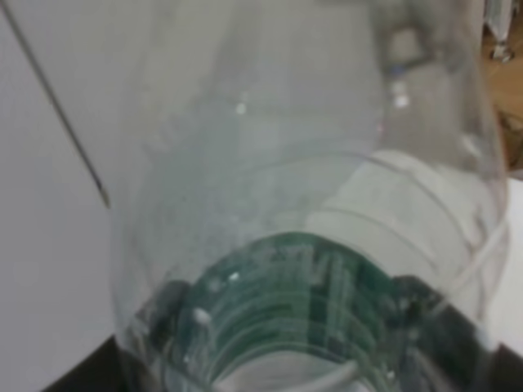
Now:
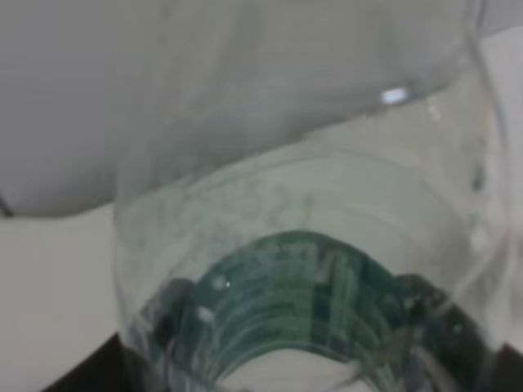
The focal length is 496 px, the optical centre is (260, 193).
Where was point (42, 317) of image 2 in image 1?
out of view
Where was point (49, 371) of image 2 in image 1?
out of view
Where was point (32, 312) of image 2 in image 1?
out of view
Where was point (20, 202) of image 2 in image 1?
out of view
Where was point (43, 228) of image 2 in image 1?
out of view
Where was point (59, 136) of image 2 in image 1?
out of view
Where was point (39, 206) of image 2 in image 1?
out of view
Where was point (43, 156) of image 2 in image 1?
out of view
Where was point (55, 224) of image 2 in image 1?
out of view
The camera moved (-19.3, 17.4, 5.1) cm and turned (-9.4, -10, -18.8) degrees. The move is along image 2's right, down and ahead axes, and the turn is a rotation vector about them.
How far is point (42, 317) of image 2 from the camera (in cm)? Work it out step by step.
In image 1: out of view, so can't triangulate
Depth by eye ~ 21.9 cm
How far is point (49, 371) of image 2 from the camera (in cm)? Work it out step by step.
In image 1: out of view, so can't triangulate
Depth by eye ~ 19.9 cm
